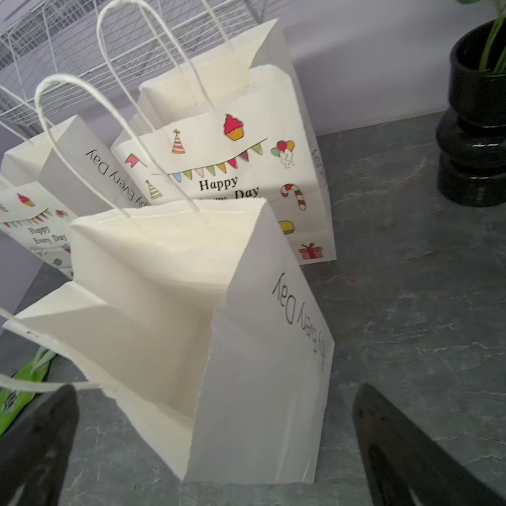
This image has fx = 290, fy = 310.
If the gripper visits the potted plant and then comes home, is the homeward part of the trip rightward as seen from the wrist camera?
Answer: no
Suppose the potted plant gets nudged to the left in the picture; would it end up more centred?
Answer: yes
